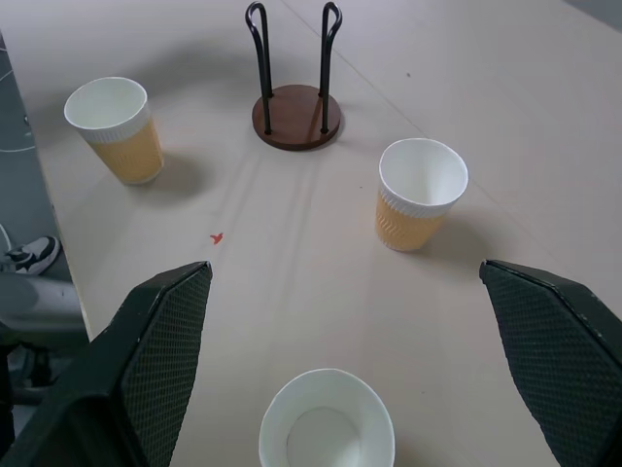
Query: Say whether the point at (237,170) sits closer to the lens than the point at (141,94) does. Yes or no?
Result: no
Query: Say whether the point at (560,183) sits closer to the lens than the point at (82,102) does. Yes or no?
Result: no
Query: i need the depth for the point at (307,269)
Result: The point at (307,269) sits about 13.8 inches away.
